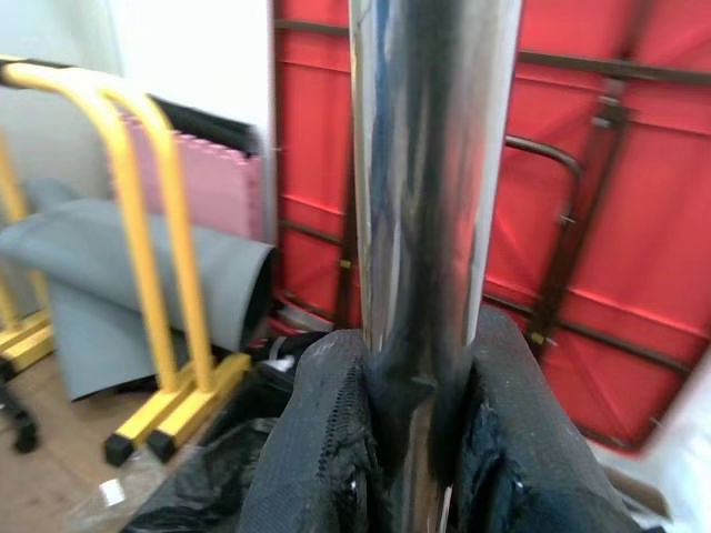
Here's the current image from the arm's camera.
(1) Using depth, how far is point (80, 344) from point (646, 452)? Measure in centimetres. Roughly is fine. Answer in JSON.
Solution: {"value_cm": 118}
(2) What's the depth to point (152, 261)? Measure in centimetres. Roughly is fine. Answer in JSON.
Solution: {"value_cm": 88}
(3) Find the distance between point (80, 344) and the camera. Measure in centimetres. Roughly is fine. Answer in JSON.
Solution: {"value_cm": 103}
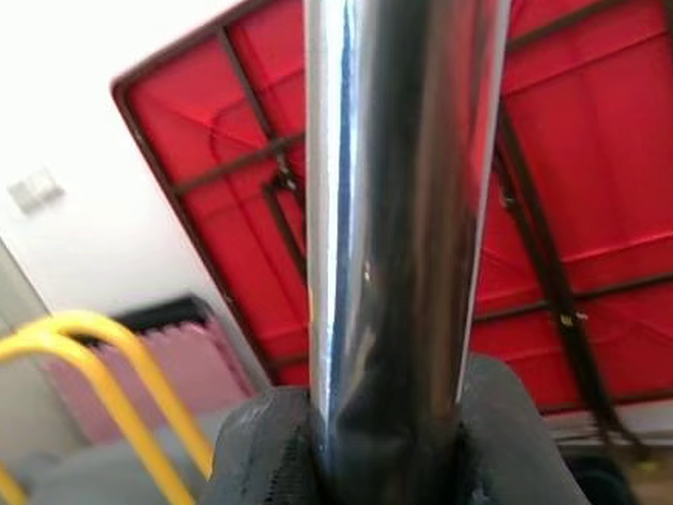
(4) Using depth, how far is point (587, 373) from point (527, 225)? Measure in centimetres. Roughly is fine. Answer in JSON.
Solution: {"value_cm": 27}
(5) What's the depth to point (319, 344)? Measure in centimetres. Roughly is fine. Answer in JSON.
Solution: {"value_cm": 7}
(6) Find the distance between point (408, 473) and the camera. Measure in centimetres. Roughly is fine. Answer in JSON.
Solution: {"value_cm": 7}
